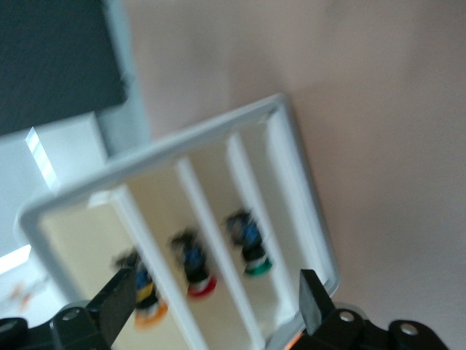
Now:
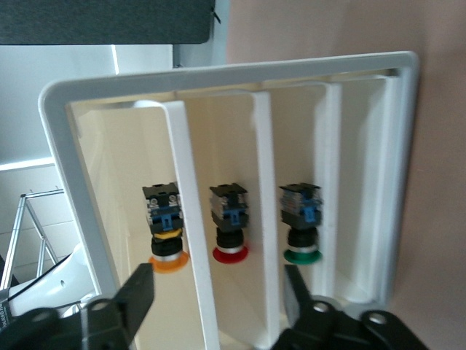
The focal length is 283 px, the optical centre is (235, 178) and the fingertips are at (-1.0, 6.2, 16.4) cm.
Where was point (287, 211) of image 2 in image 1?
[235, 236]
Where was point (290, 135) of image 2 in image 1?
[216, 178]
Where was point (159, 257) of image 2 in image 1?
[141, 313]
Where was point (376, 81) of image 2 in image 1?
[260, 125]
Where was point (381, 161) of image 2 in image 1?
[289, 174]
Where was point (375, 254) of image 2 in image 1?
[313, 242]
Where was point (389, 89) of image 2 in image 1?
[273, 125]
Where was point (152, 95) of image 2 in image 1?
[100, 186]
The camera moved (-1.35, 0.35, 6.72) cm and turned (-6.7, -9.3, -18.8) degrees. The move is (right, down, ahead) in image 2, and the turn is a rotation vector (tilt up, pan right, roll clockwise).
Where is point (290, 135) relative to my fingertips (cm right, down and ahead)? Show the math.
Match in image 1: (216, 178)
Lens distortion: small
Without the rotation = (216, 178) rotated by (6.7, 9.3, 18.8) degrees = (268, 147)
Parallax in x = 268 − 290 = -22 px
Pixels from centre = 268 − 235 = 33 px
Depth = (focal length × move right − pixels from centre × move ahead) ÷ parallax = (283 × (-1.35) − 33 × 6.72) ÷ (-22) = (-382.05 − 221.76) ÷ (-22) = -603.81 ÷ (-22) = 27.4 cm
Right of the camera = (x − centre x) × depth ÷ focal length = (290 − 235) × 27.4 ÷ 283 = 5.3 cm
Down from the camera = (y − centre y) × depth ÷ focal length = (135 − 178) × 27.4 ÷ 283 = -4.2 cm
Offset = (right, down, depth) − fingertips = (5.3, -4.2, 27.4) − (-1.0, 6.2, 16.4) = (6.3, -10.4, 11.0) cm
If I closed now, would that point be between the fingertips? no
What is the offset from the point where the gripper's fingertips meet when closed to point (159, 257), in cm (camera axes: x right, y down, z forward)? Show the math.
Match in image 1: (141, 313)
Lens distortion: small, but the point shifts too little to triangulate reliably
Estimated depth ≈ 24.1 cm
Right of the camera = (x − centre x) × depth ÷ focal length = (159 − 235) × 24.1 ÷ 283 = -6.5 cm
Down from the camera = (y − centre y) × depth ÷ focal length = (257 − 178) × 24.1 ÷ 283 = 6.7 cm
Offset = (right, down, depth) − fingertips = (-6.5, 6.7, 24.1) − (-1.0, 6.2, 16.4) = (-5.5, 0.5, 7.7) cm
If I closed now, would that point be between the fingertips? no
